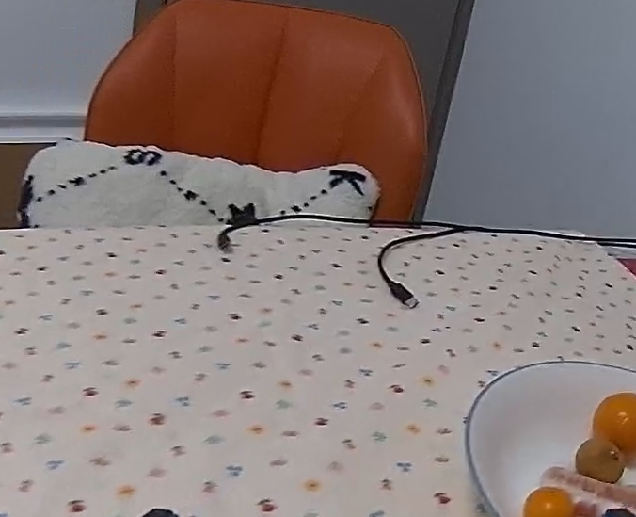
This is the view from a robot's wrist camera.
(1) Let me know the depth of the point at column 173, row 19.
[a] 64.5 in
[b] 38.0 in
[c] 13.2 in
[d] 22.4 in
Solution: [b] 38.0 in
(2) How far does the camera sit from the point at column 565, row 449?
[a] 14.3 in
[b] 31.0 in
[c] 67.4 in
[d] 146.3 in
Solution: [a] 14.3 in
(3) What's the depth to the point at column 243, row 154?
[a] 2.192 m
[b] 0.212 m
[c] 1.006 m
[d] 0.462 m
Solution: [c] 1.006 m
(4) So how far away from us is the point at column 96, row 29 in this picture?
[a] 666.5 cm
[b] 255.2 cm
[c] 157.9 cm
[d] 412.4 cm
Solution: [c] 157.9 cm
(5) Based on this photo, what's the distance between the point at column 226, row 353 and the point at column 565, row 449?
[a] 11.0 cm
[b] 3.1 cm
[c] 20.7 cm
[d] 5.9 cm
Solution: [c] 20.7 cm
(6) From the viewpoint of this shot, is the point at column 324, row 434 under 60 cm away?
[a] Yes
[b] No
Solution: [a] Yes
